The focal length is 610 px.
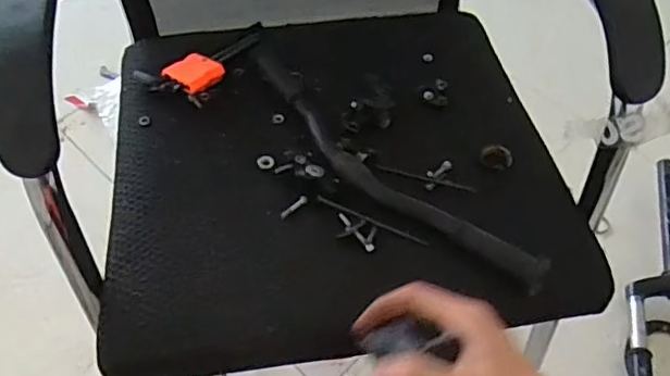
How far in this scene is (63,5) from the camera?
129.4 cm

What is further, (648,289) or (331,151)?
(648,289)

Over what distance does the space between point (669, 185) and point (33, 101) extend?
1.071 metres

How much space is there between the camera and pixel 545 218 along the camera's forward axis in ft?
2.032

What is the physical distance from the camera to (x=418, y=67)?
2.363ft

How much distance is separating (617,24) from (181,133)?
0.439 metres

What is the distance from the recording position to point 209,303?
55.1 cm

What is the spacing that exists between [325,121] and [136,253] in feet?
0.788

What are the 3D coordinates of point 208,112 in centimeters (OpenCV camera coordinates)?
(-14.2, -8.5, 68.0)

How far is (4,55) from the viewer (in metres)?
0.446

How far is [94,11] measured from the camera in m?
1.313

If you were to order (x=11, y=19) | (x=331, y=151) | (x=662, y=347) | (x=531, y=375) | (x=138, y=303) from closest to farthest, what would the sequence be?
(x=531, y=375) < (x=11, y=19) < (x=138, y=303) < (x=331, y=151) < (x=662, y=347)

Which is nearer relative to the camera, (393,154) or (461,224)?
(461,224)

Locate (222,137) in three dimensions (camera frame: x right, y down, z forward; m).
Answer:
(-0.122, -0.055, 0.661)

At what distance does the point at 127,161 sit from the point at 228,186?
0.116 metres

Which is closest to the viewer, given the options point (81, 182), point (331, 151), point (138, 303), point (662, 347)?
point (138, 303)

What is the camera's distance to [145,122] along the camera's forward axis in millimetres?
673

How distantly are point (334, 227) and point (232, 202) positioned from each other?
4.29 inches

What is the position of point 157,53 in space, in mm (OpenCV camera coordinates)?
(-212, -160, 723)

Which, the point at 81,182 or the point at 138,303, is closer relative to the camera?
the point at 138,303

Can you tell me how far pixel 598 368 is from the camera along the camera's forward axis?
103.0 centimetres

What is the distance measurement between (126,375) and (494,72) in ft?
1.725

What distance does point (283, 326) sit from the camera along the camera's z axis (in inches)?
21.16
